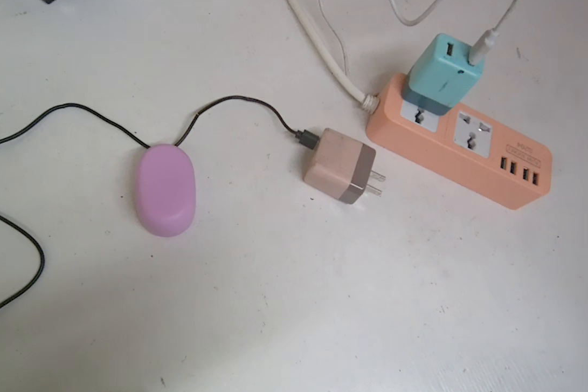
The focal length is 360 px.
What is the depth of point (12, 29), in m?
0.28
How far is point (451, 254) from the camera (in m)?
0.30
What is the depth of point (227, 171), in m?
0.28
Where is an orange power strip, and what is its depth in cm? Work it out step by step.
Location: (464, 145)
Endpoints: (379, 104), (550, 187)
Size in the image = √((550 − 379)² + (187 − 104)²) = 190 px
Real size ≈ 15.9 cm
Depth = focal length × real size ÷ size in the image = 360 × 15.9 ÷ 190 = 30.1 cm
